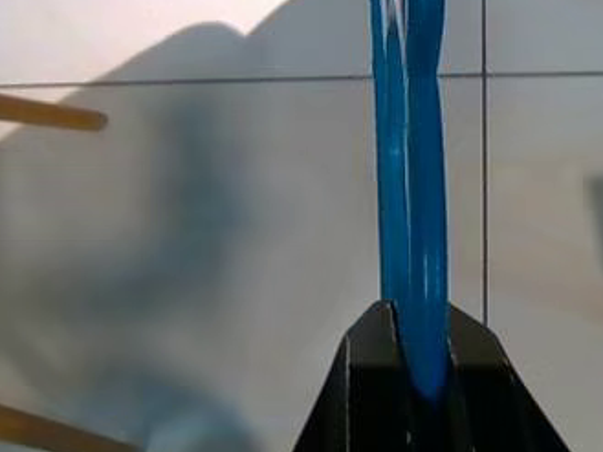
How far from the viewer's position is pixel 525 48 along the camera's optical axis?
2.350 feet

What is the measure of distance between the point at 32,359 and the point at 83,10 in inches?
15.04

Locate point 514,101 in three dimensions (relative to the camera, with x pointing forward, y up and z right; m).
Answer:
(0.705, 0.122, 0.207)

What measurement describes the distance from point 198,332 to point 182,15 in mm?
343

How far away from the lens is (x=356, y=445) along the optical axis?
0.070 meters

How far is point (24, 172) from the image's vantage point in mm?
798

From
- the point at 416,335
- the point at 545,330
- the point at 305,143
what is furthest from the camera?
the point at 305,143

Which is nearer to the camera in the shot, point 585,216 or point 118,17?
point 585,216

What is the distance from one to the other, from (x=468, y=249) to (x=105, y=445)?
36.8cm

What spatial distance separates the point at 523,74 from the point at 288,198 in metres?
0.259

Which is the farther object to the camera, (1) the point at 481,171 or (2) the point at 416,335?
(1) the point at 481,171

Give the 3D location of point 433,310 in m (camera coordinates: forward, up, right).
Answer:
(0.077, -0.009, 0.014)

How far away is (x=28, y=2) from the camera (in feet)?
2.794

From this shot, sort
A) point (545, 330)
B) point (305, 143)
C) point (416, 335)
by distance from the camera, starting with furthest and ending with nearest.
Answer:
1. point (305, 143)
2. point (545, 330)
3. point (416, 335)

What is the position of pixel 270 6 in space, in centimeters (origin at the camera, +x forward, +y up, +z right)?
(79.0, 23.4, -3.1)

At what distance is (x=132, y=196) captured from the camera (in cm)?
76.6

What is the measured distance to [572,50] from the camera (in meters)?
0.706

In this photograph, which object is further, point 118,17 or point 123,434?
point 118,17

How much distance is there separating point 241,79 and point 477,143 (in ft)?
0.829

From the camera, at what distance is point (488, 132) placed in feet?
2.305

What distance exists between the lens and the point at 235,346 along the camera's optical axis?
0.700m

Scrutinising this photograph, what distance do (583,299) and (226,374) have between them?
333 millimetres

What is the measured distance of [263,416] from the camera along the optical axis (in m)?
0.676
